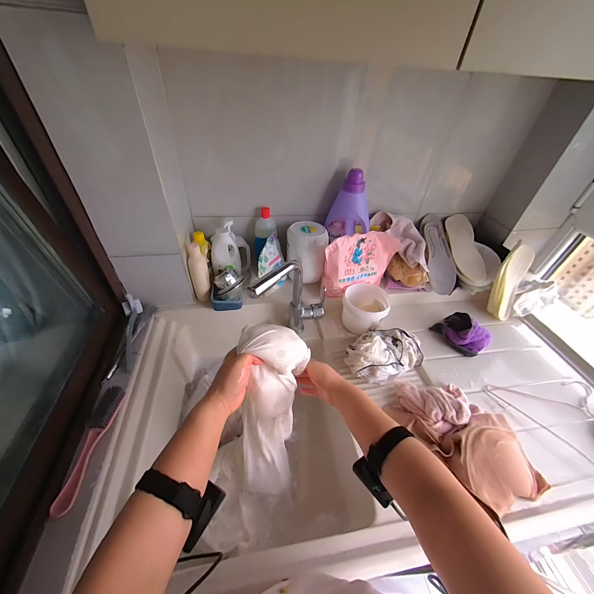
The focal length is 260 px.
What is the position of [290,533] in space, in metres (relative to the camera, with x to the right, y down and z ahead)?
(-0.014, 0.481, 0.538)

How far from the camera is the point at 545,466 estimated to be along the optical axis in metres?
0.563

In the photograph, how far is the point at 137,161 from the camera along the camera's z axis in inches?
21.22

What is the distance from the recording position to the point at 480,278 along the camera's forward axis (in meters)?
0.842

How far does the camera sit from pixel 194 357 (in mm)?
801

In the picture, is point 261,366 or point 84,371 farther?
point 84,371

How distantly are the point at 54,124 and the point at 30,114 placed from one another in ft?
0.108

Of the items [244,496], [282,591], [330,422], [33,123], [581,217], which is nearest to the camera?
[282,591]

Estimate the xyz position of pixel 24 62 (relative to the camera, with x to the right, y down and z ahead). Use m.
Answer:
(-0.407, -0.350, 0.395)

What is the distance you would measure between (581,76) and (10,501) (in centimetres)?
141.8

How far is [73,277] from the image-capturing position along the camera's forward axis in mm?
544

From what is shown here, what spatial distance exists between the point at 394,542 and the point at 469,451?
0.206 meters

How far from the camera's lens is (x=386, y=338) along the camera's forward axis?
0.666 meters

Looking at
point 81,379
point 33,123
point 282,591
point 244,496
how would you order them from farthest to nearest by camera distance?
1. point 244,496
2. point 81,379
3. point 33,123
4. point 282,591

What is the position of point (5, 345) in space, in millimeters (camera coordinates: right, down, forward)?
(-595, 99, 540)

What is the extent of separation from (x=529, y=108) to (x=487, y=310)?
0.608 metres

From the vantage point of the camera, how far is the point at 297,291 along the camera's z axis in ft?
2.190

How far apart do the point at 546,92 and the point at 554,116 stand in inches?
2.97

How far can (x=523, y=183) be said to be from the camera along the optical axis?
81.1 centimetres

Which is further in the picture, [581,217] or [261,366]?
[581,217]

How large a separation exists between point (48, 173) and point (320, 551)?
0.769 metres

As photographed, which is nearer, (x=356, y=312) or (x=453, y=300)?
(x=356, y=312)

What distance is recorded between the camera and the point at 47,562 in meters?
0.372
